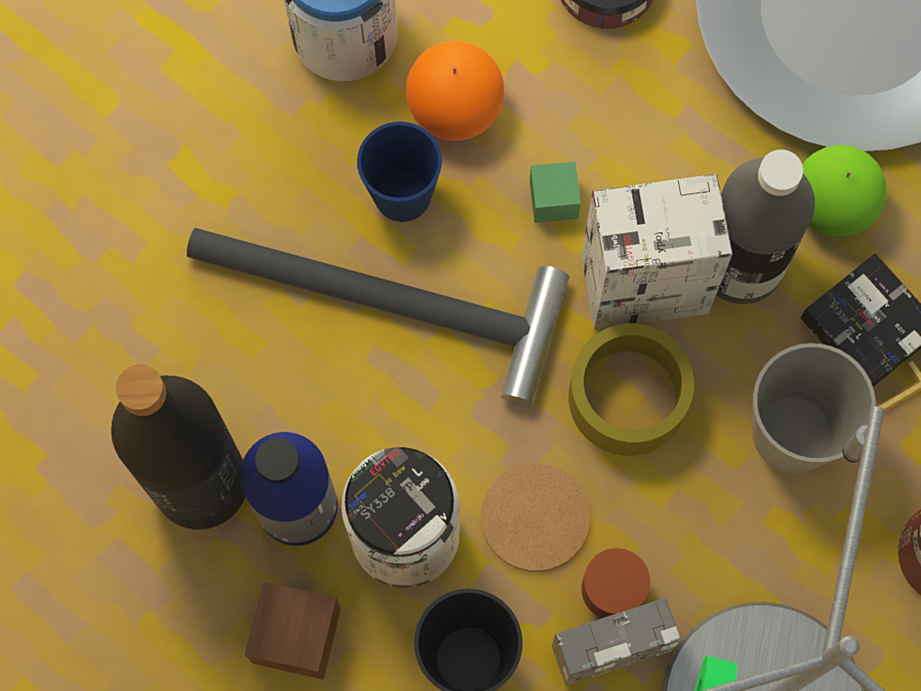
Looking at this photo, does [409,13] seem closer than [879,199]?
No

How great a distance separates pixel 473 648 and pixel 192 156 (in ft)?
1.528

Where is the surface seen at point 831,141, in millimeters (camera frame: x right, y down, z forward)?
(302, -166, 1620)

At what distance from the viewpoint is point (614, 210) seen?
4.803ft

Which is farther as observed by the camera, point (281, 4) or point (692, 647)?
point (281, 4)

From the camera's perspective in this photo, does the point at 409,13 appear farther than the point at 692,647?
Yes

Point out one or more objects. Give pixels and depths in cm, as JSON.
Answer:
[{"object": "cup", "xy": [399, 169], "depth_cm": 163.2}, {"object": "jar", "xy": [402, 516], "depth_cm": 141.7}]

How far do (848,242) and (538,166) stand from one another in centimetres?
26.1

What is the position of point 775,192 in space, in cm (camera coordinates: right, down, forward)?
(22.3, -10.9, 141.0)

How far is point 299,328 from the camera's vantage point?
5.255 feet

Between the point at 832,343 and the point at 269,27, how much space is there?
1.756 ft

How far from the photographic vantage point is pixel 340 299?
1608 mm

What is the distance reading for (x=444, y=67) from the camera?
5.195 ft

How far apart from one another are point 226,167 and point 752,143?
434 millimetres

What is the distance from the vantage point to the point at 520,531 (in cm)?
155.3

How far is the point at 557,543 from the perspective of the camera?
155.0 cm

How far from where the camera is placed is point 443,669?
152.4cm

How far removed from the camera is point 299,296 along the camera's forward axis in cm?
160.9
